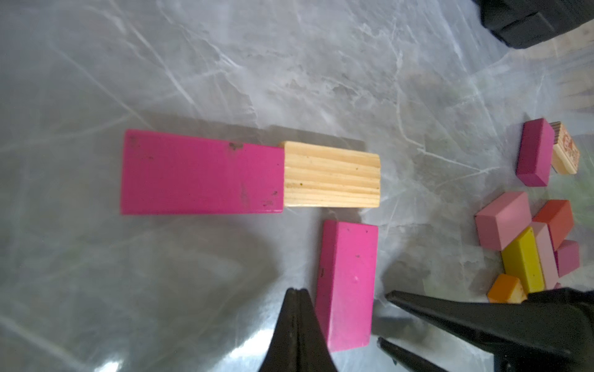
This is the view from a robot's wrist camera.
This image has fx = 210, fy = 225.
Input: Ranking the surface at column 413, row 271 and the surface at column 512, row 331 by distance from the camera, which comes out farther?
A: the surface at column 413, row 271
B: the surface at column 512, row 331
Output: A
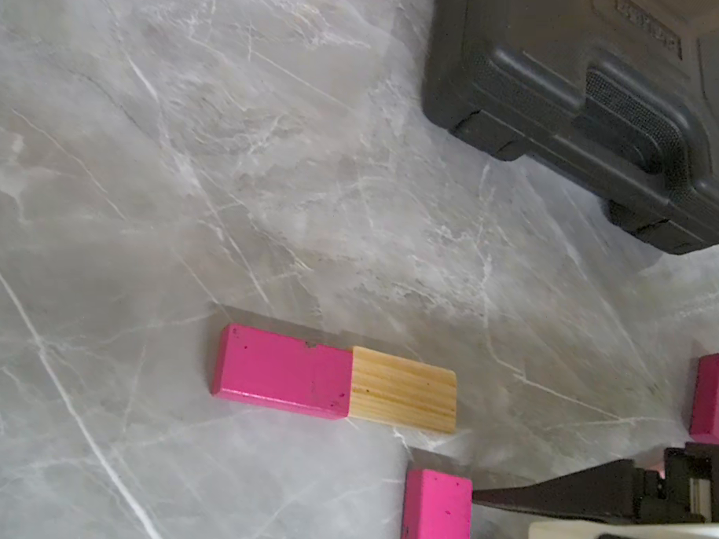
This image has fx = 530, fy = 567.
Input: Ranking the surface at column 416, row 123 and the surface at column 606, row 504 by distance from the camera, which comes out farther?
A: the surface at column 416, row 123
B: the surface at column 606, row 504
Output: A
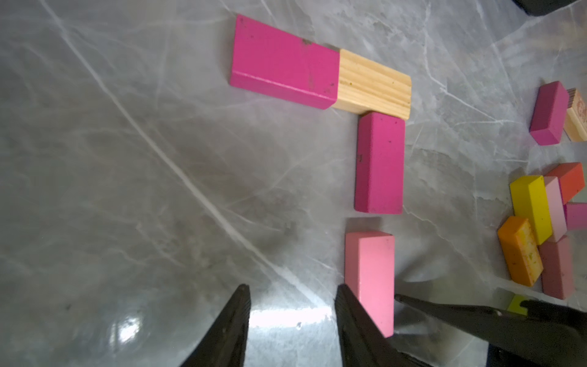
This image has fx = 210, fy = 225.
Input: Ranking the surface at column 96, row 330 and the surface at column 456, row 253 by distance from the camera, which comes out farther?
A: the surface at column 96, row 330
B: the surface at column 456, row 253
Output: B
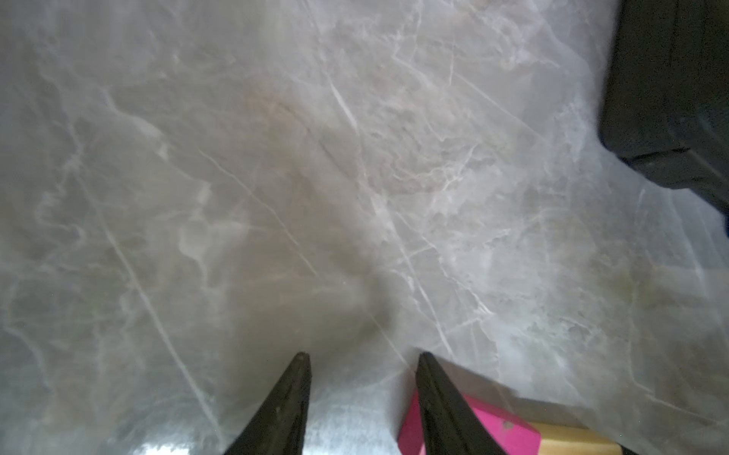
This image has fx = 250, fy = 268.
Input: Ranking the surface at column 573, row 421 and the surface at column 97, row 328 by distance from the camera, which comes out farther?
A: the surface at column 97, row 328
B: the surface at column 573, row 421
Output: B
